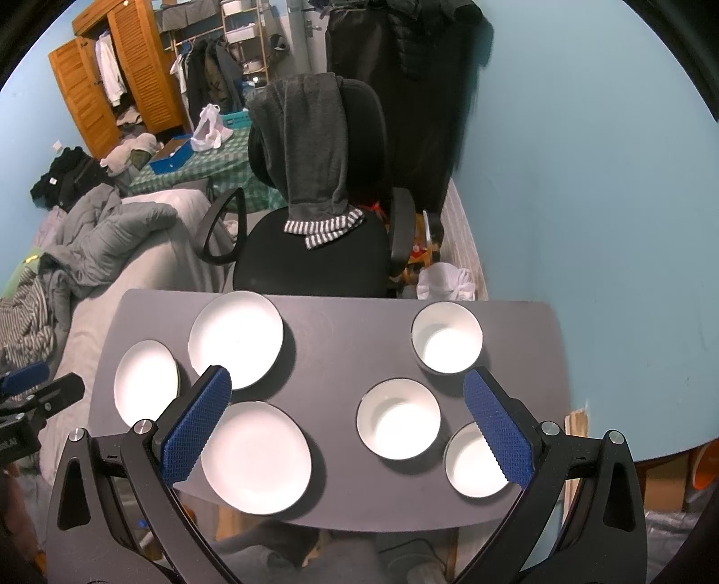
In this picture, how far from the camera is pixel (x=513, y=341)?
The camera is 407 mm from pixel (x=513, y=341).

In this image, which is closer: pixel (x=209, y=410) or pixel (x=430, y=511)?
Pixel (x=209, y=410), it seems.

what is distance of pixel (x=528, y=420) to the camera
68 mm, roughly.

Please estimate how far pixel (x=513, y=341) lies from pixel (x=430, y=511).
It's about 304 mm.

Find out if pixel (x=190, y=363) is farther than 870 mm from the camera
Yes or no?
No.

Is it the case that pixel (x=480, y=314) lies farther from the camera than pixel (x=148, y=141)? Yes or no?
No.

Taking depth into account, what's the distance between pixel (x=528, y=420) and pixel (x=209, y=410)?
My estimate is 109 mm.

